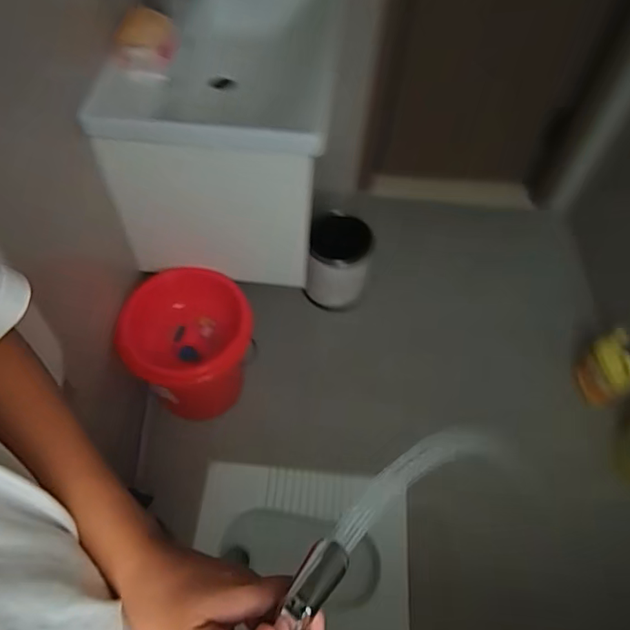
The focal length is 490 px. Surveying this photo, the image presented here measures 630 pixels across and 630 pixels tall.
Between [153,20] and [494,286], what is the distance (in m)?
1.334

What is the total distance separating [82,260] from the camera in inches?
52.41

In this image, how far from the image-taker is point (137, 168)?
3.733 ft

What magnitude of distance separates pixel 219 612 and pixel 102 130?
3.242 feet

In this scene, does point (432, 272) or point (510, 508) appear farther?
point (432, 272)

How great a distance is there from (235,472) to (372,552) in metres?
0.451

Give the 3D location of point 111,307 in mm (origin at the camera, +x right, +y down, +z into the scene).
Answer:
(-597, -23, 1433)

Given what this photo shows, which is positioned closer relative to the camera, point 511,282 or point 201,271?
point 201,271

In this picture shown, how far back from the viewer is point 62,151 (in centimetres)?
108.3

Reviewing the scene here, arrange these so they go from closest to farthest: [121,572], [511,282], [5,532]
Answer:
[5,532], [121,572], [511,282]

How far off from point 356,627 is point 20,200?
4.432ft

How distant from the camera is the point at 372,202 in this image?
6.671 feet

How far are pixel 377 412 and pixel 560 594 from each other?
25.50 inches

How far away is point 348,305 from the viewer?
180.6 centimetres

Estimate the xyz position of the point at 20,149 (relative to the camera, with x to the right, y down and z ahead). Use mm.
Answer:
(-652, -367, 1064)

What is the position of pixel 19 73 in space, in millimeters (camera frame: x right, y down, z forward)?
(-572, -468, 926)

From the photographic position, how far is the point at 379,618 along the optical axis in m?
1.293

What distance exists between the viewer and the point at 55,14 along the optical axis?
2.881 feet

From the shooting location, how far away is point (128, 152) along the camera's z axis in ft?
3.577

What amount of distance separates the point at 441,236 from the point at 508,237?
0.773 feet

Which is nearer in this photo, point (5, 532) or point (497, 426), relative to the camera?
point (5, 532)

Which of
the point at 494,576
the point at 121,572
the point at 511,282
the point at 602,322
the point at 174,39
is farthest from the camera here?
the point at 511,282

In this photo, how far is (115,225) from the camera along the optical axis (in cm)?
128.2
